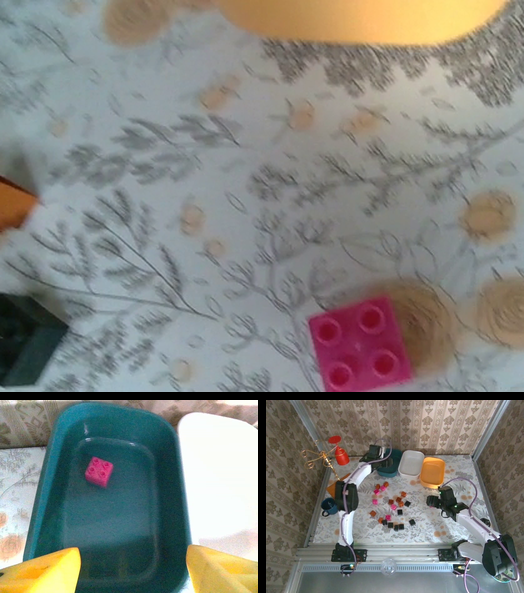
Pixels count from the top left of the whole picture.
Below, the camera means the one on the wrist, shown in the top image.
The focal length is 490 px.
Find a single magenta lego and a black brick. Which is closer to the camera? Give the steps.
Single magenta lego: pixel (359, 346), depth ≈ 17.6 cm
Black brick: pixel (14, 338), depth ≈ 20.8 cm
Comparison: 17.6 < 20.8
Closer to the camera: single magenta lego
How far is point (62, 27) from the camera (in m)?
0.277
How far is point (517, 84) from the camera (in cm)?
20.4
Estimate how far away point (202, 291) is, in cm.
21.7
